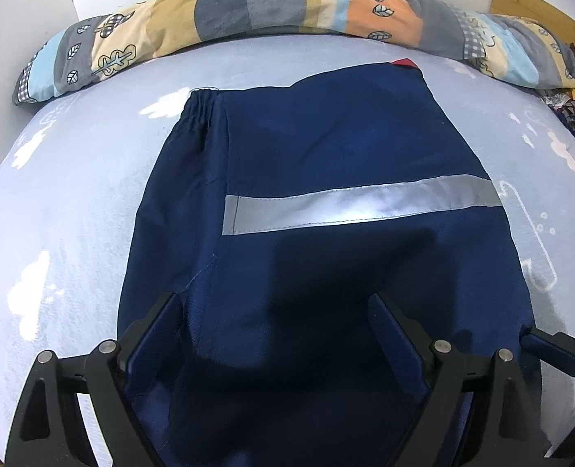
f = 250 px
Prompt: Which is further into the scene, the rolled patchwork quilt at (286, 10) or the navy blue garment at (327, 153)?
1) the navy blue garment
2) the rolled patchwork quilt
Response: 2

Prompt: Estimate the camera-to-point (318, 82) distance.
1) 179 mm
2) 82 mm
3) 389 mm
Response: 1

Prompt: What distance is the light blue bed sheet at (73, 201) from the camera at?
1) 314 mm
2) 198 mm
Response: 2

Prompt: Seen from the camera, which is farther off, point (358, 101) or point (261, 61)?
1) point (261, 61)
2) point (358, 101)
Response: 1

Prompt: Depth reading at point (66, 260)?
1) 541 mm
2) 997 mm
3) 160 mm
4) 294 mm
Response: 3

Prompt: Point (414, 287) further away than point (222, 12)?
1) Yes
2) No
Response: 2

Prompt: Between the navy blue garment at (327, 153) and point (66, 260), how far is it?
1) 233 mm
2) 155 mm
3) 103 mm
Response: 1

